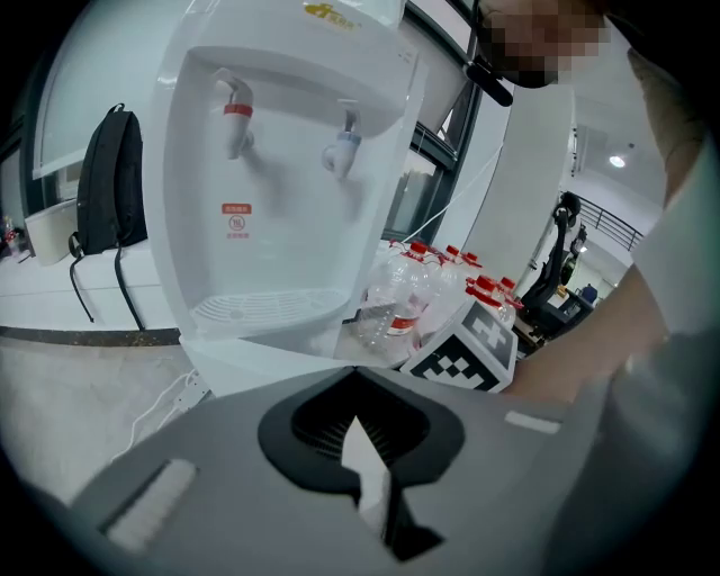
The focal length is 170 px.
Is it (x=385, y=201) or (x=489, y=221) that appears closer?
(x=385, y=201)

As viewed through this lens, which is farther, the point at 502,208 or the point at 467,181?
the point at 467,181

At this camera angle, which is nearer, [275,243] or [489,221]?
[275,243]

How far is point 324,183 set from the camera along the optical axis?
0.20 metres

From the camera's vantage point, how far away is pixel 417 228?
4.475 feet

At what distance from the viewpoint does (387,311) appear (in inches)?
28.05

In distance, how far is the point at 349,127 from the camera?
134 millimetres

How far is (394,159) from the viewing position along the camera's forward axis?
7.79 inches

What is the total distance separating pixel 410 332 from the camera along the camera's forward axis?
2.234 ft

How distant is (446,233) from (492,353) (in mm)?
1315

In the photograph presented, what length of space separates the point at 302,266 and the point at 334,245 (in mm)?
58

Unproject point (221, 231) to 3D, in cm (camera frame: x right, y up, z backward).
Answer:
(-16.0, 6.5, -16.8)

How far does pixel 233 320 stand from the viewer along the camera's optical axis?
188 millimetres

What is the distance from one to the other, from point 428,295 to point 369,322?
1.021 ft

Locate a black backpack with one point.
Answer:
[106,169]

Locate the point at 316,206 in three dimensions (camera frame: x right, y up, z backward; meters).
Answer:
(-0.050, 0.104, -0.208)

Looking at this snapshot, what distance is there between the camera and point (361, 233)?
251 mm

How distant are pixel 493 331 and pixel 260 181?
276 millimetres
